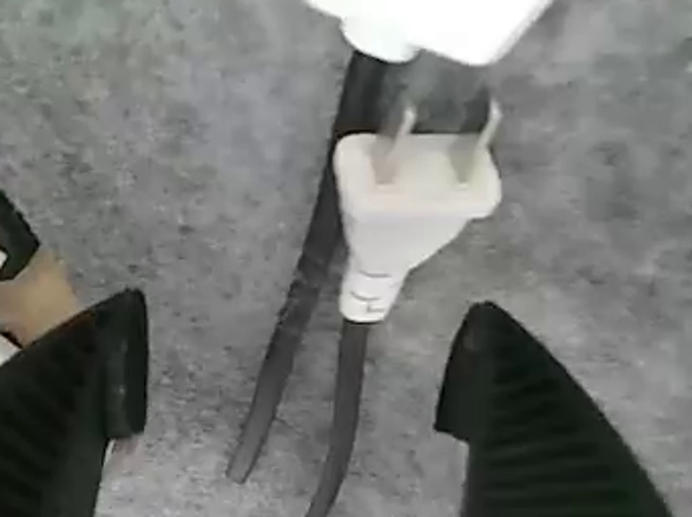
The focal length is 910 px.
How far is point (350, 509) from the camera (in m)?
0.218
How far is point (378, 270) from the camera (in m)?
0.157
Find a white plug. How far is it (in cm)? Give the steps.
Pixel: (414, 189)
Opposite edges: (344, 219), (490, 213)
Size in pixels = sqrt((490 - 344)^2 + (219 - 213)^2) = 146 px
Physical size: about 2.3 cm
Distance from the camera = focal length * physical size / size in pixels = 910 * 2.3 / 146 = 14.3 cm
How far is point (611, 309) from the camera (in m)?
0.164
